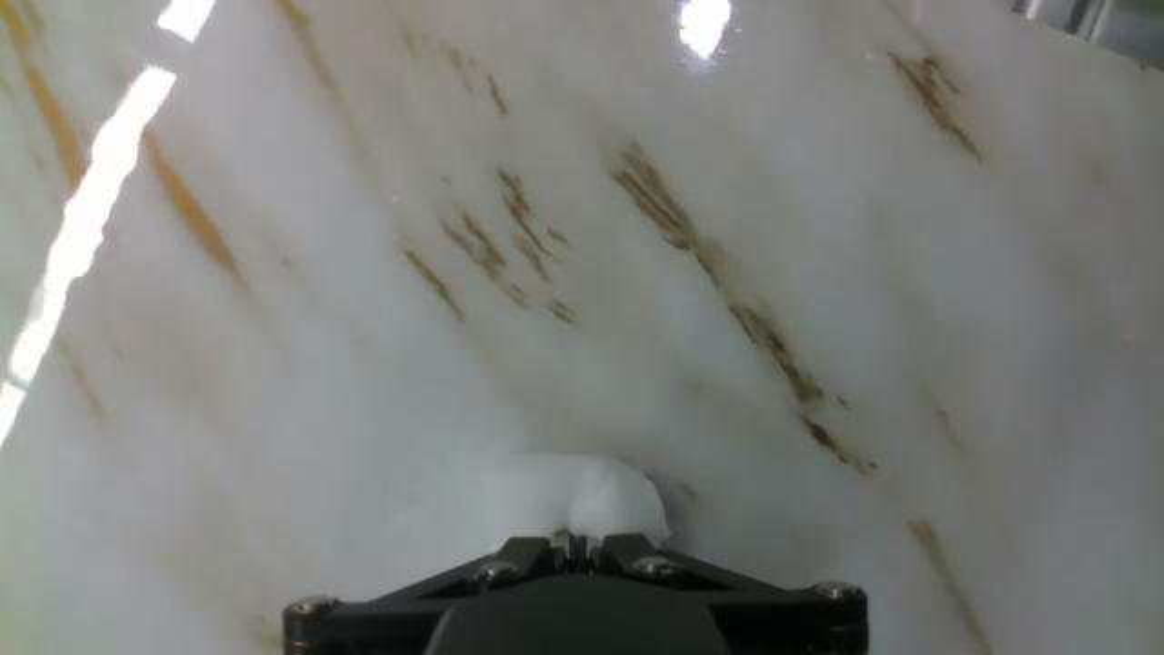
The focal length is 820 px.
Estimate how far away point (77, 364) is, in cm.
26.1
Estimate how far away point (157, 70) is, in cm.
26.1
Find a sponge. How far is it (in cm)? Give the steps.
Pixel: (584, 493)
Endpoints: (486, 501), (659, 499)
Size in pixels = √((659 − 486)² + (501 − 499)²) = 173 px
Physical size ≈ 5.5 cm
Distance = focal length × physical size ÷ size in pixels = 820 × 5.5 ÷ 173 = 26.1 cm
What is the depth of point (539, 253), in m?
0.26
